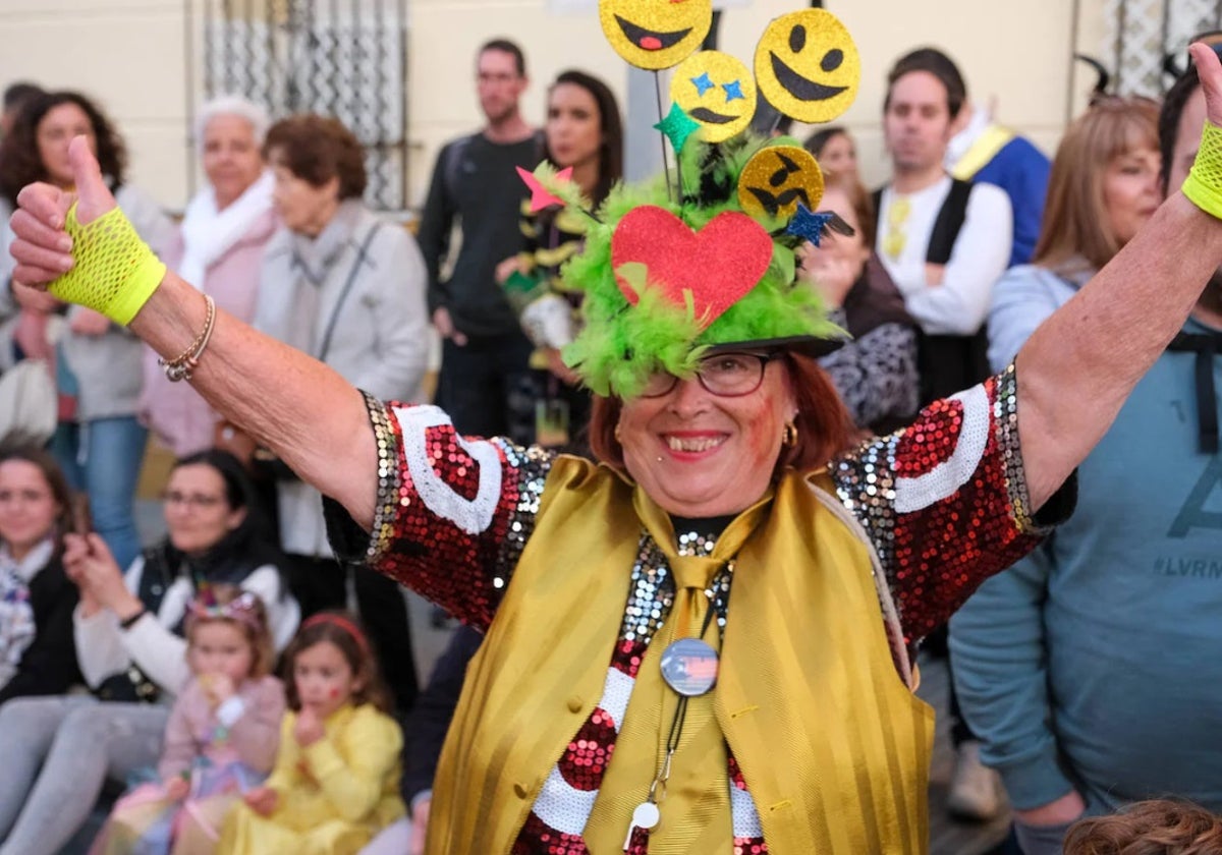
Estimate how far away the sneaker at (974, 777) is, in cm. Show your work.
Edge pixels: (973, 741), (973, 822)
True size across the view ~ 22.2 cm
Size in pixels = 822 - 741 = 81 px
Focal length ~ 1630 px
Depth = focal length * true size / size in pixels = 1630 * 22.2 / 81 = 446.7 cm
